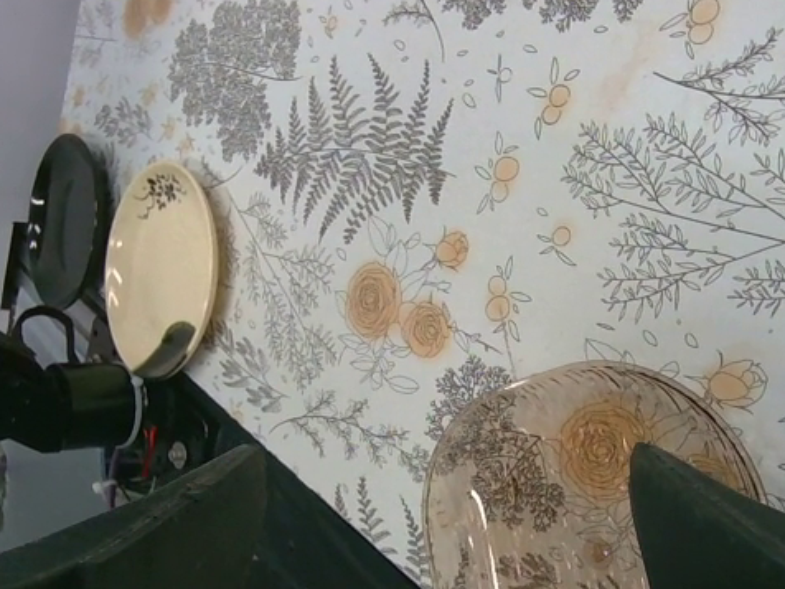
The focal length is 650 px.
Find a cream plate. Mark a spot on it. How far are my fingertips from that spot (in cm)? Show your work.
Where the fingertips would meet: at (446, 462), depth ~ 14.9 cm
Cream plate: at (160, 271), depth ~ 46.7 cm
Ahead = object depth - fingertip depth = 46.7 - 14.9 = 31.8 cm
Right of the fingertips ~ -21.0 cm
Down from the fingertips ~ -9.7 cm
Distance = sqrt(ahead**2 + right**2 + down**2) = sqrt(31.8**2 + (-21.0)**2 + (-9.7)**2) = 39.3 cm
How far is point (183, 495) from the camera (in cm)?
10.9
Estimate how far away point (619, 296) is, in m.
0.250
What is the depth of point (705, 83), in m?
0.229
